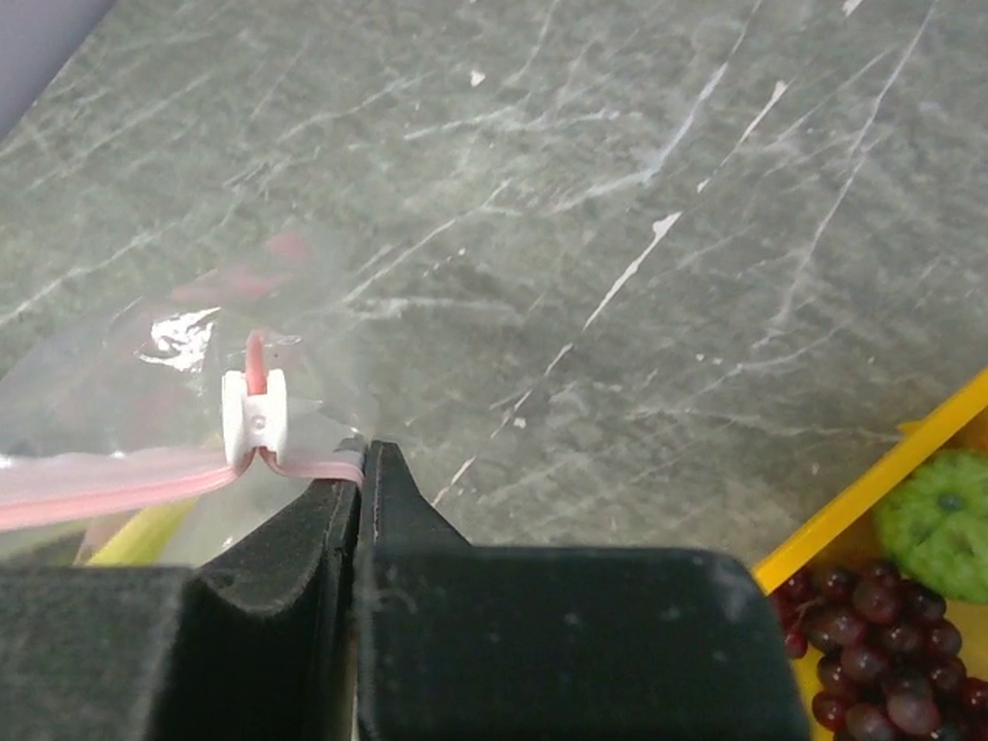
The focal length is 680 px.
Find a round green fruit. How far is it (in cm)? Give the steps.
Pixel: (959, 519)
Edge pixels: (958, 451), (958, 598)
Apparent size = 598 − 451 = 147 px
Actual size ≈ 7.0 cm
Depth = focal length × actual size ÷ apparent size = 680 × 7.0 ÷ 147 = 32.4 cm
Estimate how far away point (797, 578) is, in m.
0.366
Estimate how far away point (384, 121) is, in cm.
51.3
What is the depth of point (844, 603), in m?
0.346
